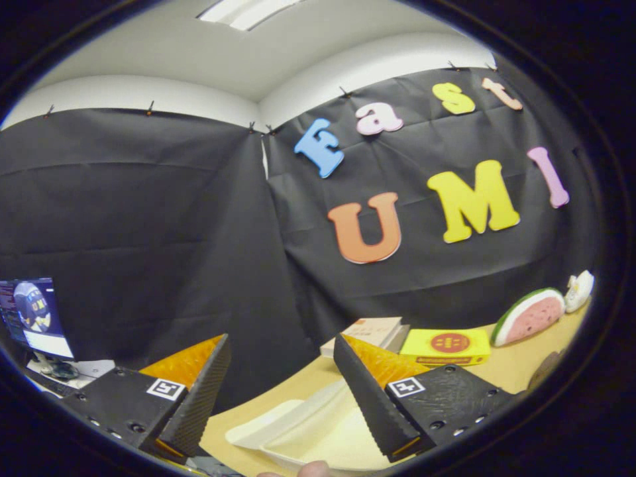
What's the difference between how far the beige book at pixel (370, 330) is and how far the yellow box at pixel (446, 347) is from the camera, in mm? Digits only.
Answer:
195
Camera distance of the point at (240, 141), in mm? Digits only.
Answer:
1094
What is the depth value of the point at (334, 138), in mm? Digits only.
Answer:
1000
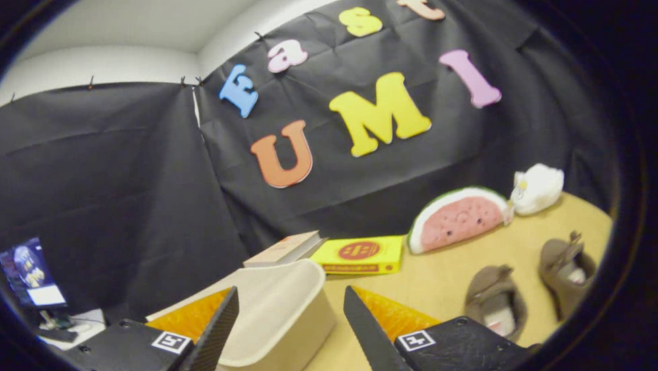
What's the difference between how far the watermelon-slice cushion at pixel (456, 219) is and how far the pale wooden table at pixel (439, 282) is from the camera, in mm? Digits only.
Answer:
139
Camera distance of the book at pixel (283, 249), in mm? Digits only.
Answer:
686
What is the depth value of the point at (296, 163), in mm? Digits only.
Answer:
1009
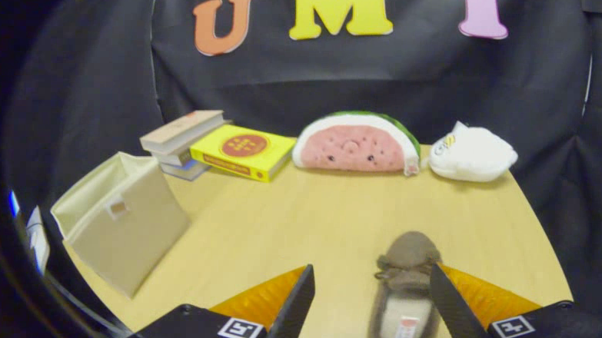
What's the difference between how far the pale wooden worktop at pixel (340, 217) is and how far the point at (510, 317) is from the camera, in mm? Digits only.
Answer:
393
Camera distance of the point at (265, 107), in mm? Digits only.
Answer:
938
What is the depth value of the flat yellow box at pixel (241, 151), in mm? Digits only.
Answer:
656
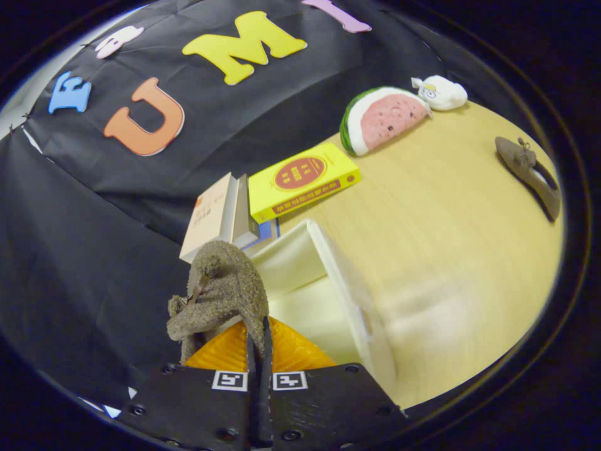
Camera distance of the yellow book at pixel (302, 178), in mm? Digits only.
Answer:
472
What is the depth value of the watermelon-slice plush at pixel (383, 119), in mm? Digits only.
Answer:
409
